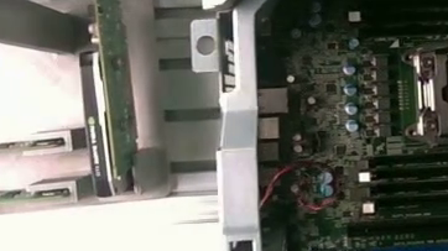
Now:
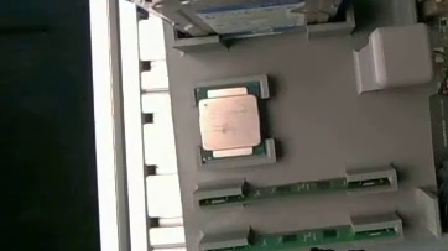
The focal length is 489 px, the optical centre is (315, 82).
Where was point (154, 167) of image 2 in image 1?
out of view
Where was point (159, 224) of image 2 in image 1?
out of view
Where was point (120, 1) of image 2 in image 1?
out of view
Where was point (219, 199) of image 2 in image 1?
out of view
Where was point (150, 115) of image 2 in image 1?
out of view
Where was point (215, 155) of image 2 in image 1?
out of view
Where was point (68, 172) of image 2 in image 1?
out of view
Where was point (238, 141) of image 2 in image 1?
out of view
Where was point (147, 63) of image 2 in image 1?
out of view
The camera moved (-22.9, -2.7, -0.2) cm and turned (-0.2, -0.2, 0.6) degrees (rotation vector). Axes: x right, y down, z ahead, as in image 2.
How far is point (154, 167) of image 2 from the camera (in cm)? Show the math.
In image 1: out of view, so can't triangulate
Depth by eye ≈ 37.6 cm
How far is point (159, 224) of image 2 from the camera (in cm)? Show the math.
In image 1: out of view, so can't triangulate
Depth by eye ≈ 37.3 cm
